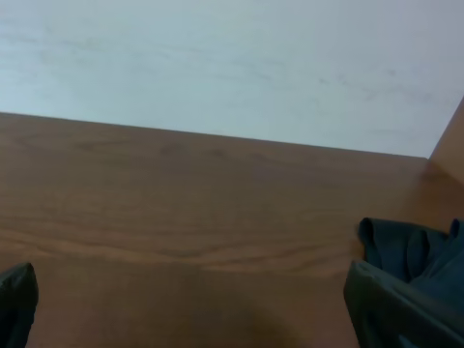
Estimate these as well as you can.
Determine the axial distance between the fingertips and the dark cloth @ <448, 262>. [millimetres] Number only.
178

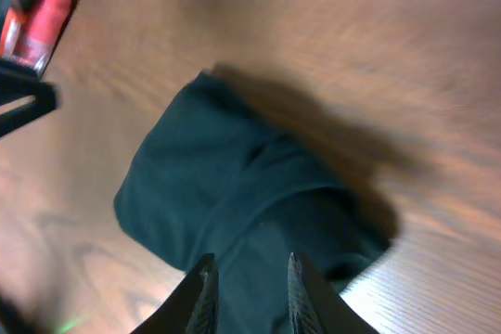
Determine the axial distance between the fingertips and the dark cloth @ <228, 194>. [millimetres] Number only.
110

